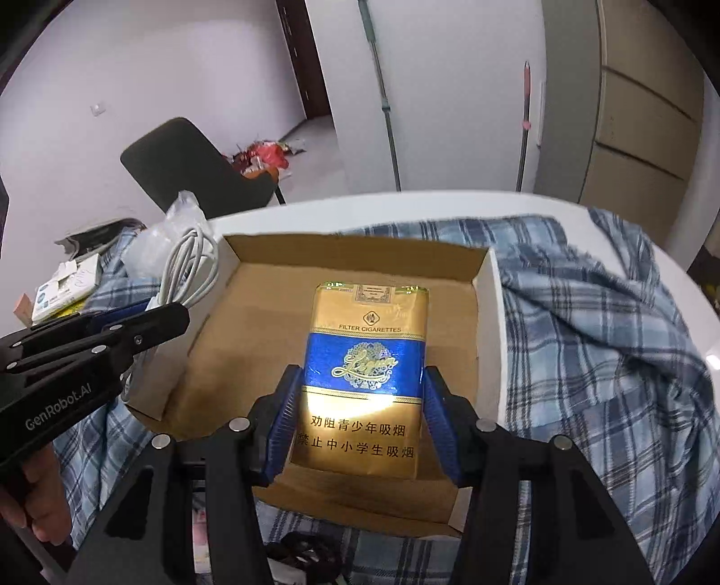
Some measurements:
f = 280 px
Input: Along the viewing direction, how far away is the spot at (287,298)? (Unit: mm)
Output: It's roughly 229 mm from the lens.
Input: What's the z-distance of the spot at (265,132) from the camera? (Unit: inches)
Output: It's roughly 98.8 in from the lens.
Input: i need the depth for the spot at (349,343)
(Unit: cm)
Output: It's 11.5 cm away.
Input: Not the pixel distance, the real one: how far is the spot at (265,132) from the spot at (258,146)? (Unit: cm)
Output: Just about 82.3 cm.
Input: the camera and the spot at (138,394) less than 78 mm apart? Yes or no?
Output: no
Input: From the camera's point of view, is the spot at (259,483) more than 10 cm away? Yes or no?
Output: no
